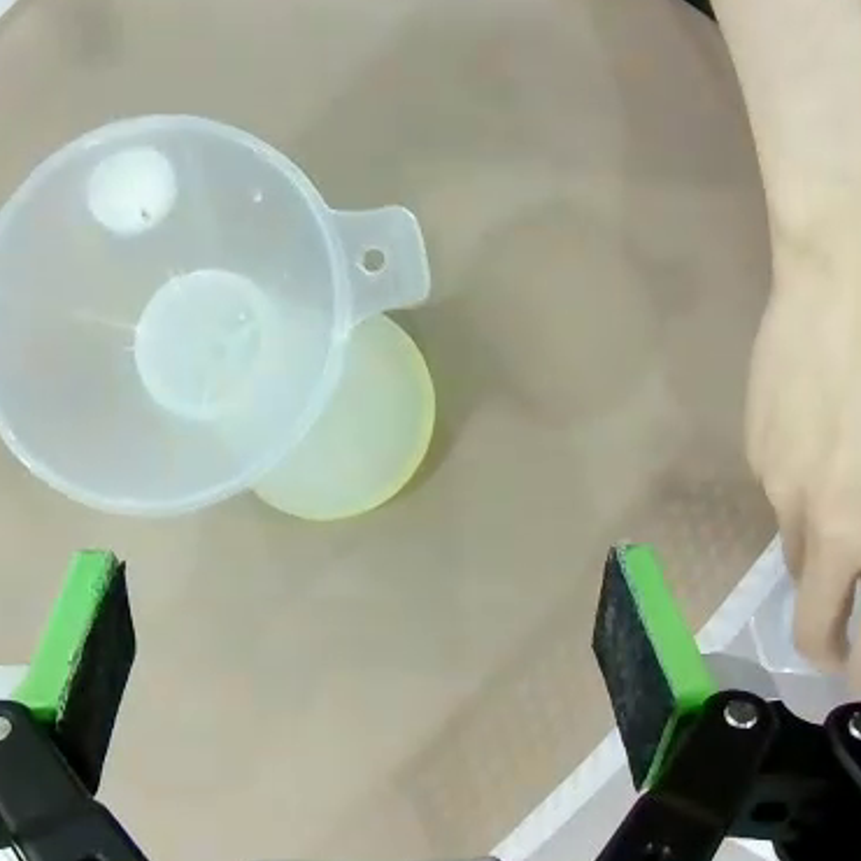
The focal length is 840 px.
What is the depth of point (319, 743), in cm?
37.9
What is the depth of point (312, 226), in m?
0.21
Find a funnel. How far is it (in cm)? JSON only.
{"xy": [184, 347], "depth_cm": 25.3}
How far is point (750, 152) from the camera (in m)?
0.39
